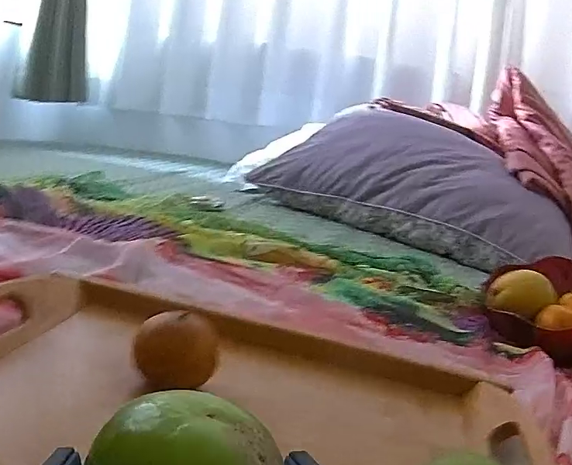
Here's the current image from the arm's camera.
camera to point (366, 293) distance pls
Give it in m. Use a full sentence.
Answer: From the viewpoint of this photo, point (366, 293) is 0.63 m away.
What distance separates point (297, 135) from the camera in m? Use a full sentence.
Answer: The estimated depth of point (297, 135) from the camera is 1.40 m.
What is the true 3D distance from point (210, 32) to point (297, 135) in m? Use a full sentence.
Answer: The real-world distance between point (210, 32) and point (297, 135) is approximately 0.64 m.
